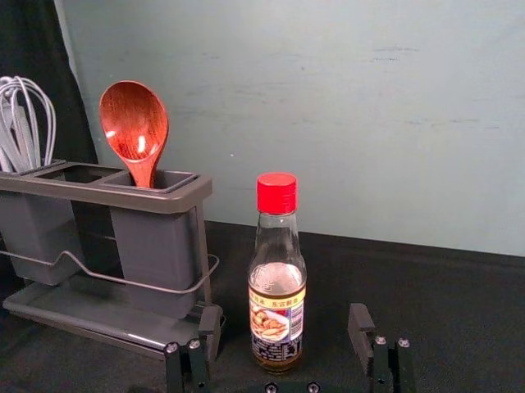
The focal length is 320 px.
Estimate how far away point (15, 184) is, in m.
0.271
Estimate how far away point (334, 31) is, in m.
0.670
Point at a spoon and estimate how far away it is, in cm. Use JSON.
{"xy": [134, 116], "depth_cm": 27.6}
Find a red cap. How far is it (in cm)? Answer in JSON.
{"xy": [276, 186], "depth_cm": 21.8}
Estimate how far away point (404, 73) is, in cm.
66.2
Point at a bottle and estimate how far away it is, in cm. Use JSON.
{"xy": [277, 268], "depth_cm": 23.9}
